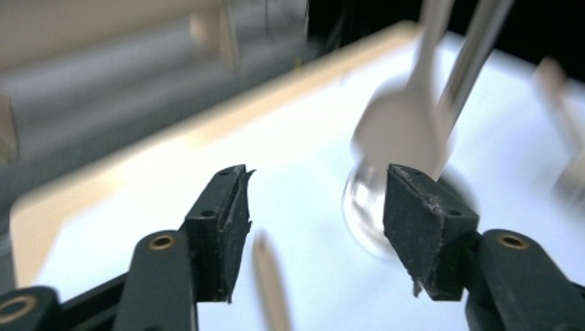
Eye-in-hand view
Query: Camera distance of the spot at (358, 197) in feet? Number only.
Result: 1.2
Query: Report the point-to-point distance between the spot at (271, 128) and the spot at (476, 145). [feet] Number only.
Result: 1.0
Query: Quick one: depth of the spot at (106, 14) in feet? Number only.
Result: 4.1
Query: Which is farther away in this picture, the spot at (271, 128) or the spot at (476, 145)?
Result: spot at (271, 128)
Query: Please tell me whether the spot at (294, 25) or the spot at (129, 28) is farther from the camera.
Result: spot at (294, 25)
Query: Find the depth of the spot at (352, 24). [feet] Number only.
Result: 4.7
